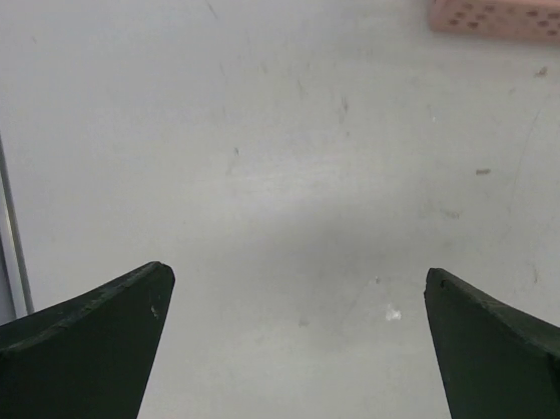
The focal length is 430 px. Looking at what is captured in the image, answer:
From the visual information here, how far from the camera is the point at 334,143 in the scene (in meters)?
0.352

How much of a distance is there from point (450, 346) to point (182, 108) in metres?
0.303

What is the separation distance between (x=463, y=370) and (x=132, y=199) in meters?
0.317

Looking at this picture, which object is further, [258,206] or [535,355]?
[258,206]

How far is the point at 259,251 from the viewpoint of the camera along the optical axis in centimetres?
36.0

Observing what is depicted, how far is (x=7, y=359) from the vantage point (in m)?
0.074

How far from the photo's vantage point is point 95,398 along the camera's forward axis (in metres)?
0.102

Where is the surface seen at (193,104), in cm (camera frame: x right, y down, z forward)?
(-7.0, -8.6, 36.3)

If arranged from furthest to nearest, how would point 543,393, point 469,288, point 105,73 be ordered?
point 105,73
point 469,288
point 543,393

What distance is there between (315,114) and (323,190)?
0.062 metres

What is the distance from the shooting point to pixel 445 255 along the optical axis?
1.134ft

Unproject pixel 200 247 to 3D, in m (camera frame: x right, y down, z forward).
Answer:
(-0.065, 0.032, 0.365)

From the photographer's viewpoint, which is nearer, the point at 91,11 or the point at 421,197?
the point at 421,197

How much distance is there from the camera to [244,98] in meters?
0.359

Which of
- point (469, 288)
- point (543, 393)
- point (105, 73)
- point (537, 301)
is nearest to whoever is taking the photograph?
point (543, 393)

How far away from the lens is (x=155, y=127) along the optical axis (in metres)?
0.367

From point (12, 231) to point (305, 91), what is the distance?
28.1 centimetres

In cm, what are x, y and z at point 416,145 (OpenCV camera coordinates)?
(11.1, -5.2, 34.6)

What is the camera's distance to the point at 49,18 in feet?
1.228

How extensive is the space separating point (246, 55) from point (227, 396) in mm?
285

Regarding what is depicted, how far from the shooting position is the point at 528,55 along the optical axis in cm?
33.6

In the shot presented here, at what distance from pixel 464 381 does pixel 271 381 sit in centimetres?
28.2

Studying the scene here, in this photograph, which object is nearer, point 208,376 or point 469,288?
point 469,288
